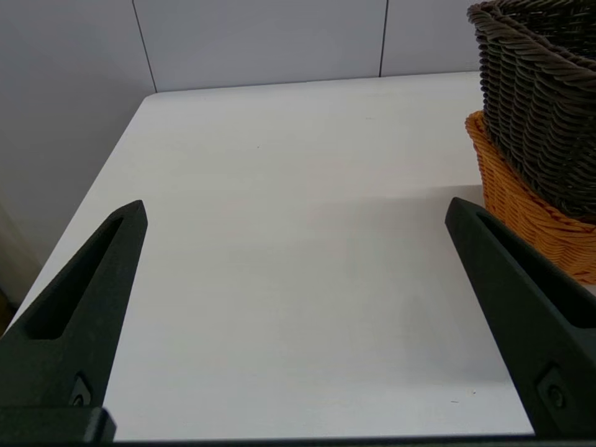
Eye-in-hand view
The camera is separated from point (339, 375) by 29.8cm.
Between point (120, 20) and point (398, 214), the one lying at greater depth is point (120, 20).
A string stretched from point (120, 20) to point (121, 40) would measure 3.3cm.
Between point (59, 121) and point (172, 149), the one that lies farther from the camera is point (59, 121).
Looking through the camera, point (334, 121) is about 60.6cm away.
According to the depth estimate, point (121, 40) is 65.8cm from the camera.
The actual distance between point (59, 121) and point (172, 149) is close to 35.2cm.
